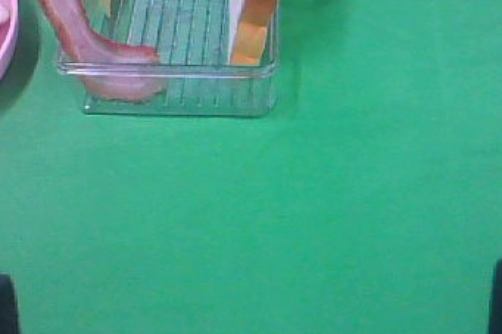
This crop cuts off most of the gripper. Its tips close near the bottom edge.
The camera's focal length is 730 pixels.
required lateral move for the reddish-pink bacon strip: left
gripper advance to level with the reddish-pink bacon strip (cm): 34
